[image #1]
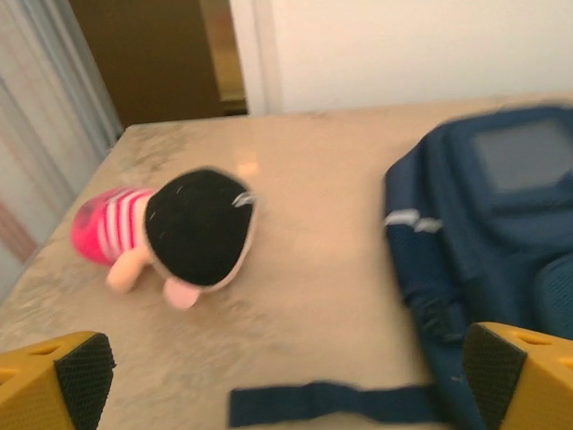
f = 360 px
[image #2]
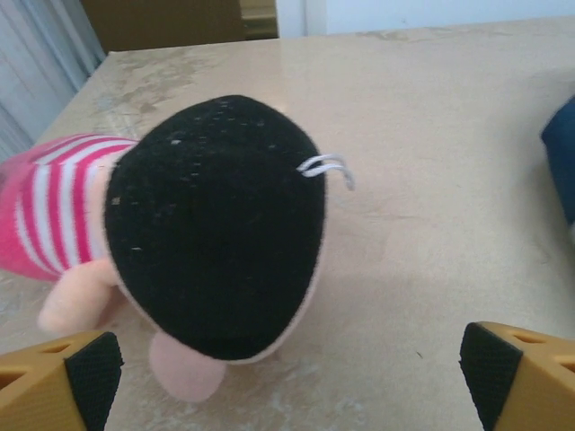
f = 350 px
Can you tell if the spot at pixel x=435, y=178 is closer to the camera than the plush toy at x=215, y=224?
no
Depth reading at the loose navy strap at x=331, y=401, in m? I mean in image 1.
approx. 0.237 m
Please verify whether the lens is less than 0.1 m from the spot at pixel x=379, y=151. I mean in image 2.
no
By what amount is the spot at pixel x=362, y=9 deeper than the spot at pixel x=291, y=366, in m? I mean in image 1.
approx. 0.244 m
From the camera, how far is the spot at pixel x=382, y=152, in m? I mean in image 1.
approx. 0.447 m
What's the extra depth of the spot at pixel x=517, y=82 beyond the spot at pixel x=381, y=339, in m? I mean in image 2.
approx. 0.116 m
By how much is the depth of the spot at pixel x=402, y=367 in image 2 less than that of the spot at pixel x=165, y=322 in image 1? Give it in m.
0.153 m
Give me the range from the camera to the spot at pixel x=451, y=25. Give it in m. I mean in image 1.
approx. 0.519 m
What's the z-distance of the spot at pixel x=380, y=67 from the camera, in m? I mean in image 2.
approx. 0.315 m
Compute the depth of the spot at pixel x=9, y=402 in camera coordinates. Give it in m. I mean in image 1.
approx. 0.061 m
